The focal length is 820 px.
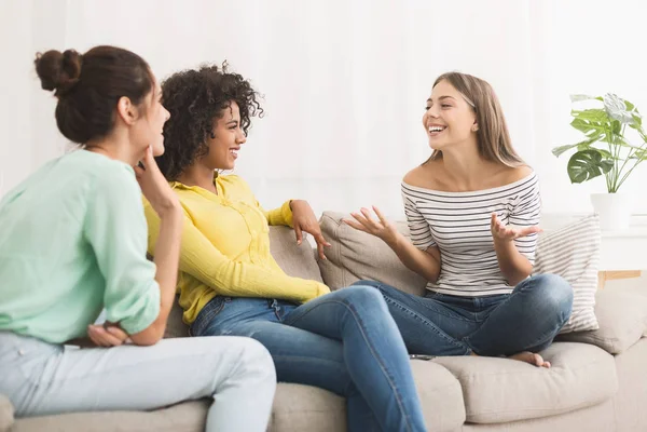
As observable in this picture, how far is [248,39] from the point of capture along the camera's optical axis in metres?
3.28

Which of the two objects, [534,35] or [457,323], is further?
[534,35]

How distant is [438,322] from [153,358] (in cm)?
101

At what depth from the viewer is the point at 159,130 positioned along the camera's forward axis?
177cm

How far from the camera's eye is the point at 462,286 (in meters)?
2.47

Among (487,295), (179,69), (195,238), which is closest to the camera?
(195,238)

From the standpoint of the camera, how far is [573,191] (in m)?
3.56

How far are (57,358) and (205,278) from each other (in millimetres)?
547

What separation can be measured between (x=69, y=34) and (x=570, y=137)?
2.14m

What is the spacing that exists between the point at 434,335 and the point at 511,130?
1434 mm

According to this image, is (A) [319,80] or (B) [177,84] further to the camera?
(A) [319,80]

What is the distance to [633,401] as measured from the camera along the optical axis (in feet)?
7.92

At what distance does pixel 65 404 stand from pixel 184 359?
0.24 metres

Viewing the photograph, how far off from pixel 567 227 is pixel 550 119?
3.43 feet

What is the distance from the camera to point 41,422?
1.54m

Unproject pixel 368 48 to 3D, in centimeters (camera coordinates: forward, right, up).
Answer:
(338, 18, 69)

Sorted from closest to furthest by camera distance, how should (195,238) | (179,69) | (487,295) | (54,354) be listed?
(54,354) < (195,238) < (487,295) < (179,69)

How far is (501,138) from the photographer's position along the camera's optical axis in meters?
2.57

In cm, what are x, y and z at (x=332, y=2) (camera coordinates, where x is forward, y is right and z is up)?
(336, 4, 87)

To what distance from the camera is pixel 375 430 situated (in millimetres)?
1782

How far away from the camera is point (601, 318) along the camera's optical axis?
246 cm

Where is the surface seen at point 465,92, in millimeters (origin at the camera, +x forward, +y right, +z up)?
(2545, 440, 383)

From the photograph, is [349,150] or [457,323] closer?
[457,323]
